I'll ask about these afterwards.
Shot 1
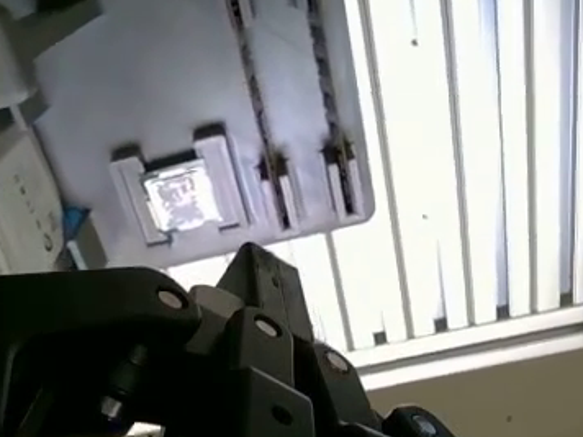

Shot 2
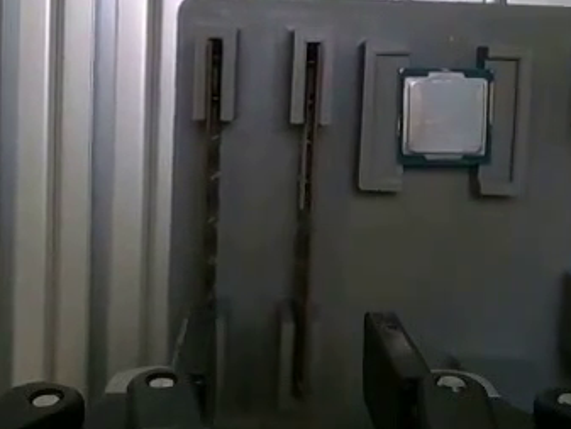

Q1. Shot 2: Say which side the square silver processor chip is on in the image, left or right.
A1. right

